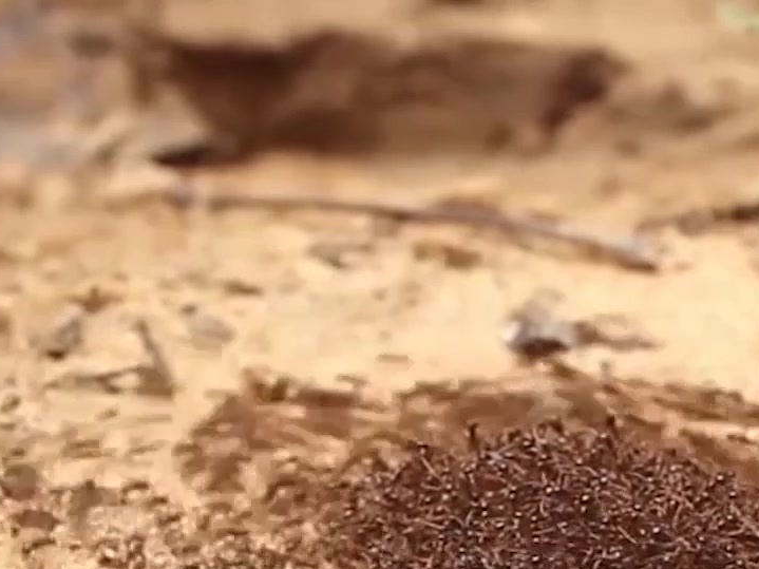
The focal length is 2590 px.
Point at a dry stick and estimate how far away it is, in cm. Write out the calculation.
Pixel: (448, 215)
Endpoints: (205, 195), (659, 264)
Apparent span = √((659 − 205)² + (264 − 195)²) = 459 px
Actual span ≈ 9.0 cm
Depth = focal length × actual span ÷ apparent span = 2590 × 9.0 ÷ 459 = 50.8 cm
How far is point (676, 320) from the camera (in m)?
0.479
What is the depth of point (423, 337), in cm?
47.3
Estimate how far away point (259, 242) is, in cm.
51.2
